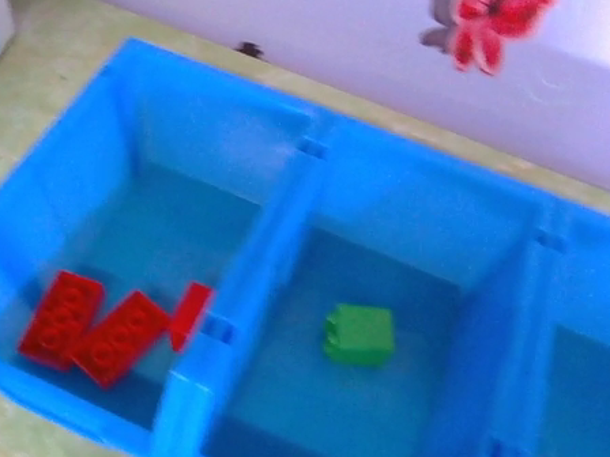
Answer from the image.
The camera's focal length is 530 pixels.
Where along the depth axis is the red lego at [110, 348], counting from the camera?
35.1 centimeters

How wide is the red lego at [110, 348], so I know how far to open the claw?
3.5 centimeters

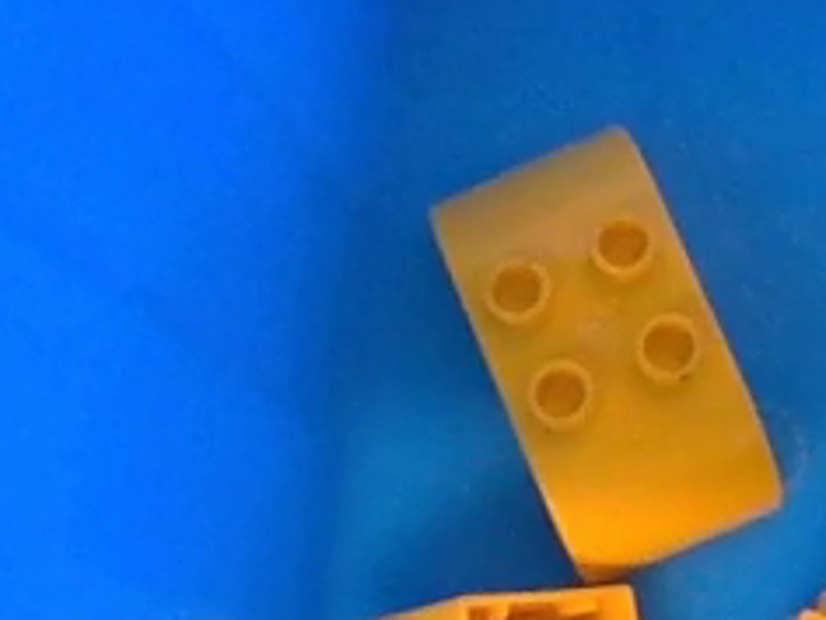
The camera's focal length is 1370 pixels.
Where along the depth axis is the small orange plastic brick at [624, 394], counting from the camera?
19.0 centimeters

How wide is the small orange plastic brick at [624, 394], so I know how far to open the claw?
3.1 centimeters

